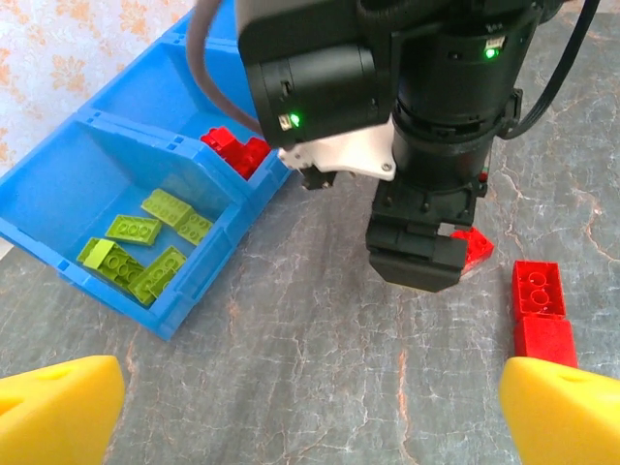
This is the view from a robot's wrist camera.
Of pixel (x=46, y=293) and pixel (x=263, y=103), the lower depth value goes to pixel (x=263, y=103).
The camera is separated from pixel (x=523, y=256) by 34.7 cm.
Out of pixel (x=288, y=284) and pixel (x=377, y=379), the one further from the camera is pixel (x=288, y=284).
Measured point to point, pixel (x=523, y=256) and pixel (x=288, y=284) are 22.3 cm apart.
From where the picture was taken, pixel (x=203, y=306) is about 39.1 cm away.
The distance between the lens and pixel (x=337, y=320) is 35.2 cm.
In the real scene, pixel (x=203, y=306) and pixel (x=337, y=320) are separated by 14.0 cm, point to point.
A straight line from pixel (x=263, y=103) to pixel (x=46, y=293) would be 42.6 cm long.
